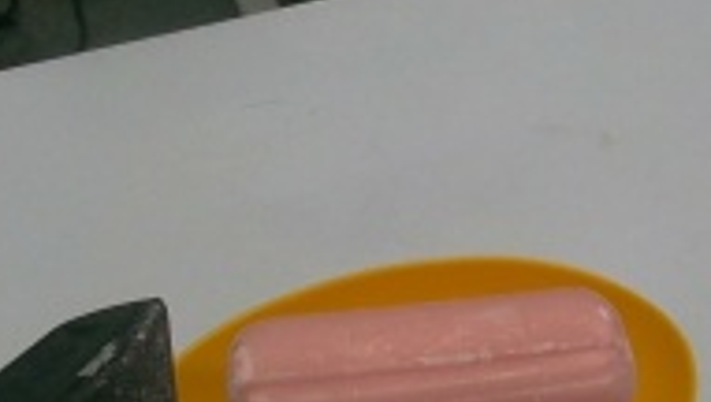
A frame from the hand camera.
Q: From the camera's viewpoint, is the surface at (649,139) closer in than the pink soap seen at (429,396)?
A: no
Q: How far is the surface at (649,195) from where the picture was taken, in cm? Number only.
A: 27.8
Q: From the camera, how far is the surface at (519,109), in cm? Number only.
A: 31.2
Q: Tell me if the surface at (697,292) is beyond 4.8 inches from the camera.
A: yes
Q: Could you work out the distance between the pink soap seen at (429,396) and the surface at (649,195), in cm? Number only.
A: 16.5
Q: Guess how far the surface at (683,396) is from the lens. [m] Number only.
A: 0.166
